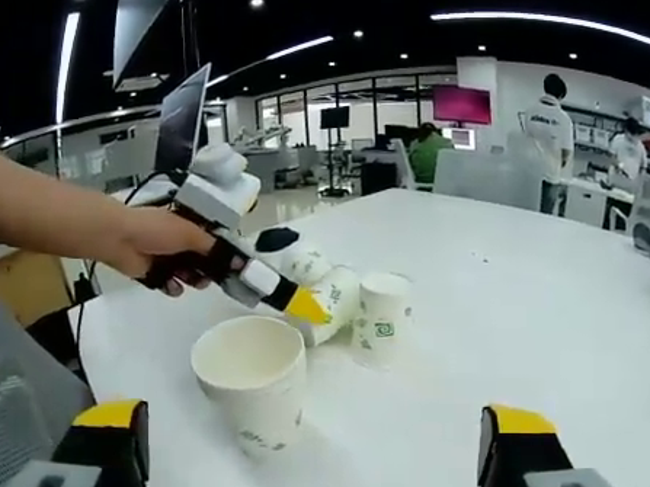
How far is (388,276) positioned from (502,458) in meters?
0.248

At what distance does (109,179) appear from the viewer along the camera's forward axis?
14.991 ft

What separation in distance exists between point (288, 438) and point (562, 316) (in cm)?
40.4

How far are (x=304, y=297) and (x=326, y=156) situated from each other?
5.218 meters

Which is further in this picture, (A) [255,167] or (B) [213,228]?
(A) [255,167]

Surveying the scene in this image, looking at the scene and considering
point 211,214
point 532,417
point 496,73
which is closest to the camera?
point 532,417

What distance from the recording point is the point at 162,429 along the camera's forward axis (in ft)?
0.694

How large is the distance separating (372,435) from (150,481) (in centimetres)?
18.8

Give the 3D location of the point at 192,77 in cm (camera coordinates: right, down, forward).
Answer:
(-29.6, -38.6, 58.3)

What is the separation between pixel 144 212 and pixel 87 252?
0.060m

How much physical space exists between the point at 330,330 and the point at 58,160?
626.3 cm

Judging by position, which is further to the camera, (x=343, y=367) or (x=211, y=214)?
(x=343, y=367)

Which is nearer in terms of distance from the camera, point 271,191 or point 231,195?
point 231,195

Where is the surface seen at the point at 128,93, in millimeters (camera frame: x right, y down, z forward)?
(-3717, -2970, 4520)

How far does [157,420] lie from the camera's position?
0.220 m

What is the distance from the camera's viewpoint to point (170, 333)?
0.356 m

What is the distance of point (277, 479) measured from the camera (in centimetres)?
17.6

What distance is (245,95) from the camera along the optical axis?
5564 mm

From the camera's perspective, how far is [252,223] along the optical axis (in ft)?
11.904

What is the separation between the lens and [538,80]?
3.605 m

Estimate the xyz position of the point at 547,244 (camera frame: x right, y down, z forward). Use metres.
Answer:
(0.544, -0.005, 0.608)

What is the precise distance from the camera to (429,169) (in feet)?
7.408

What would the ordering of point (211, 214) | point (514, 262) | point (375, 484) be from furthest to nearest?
point (514, 262)
point (211, 214)
point (375, 484)
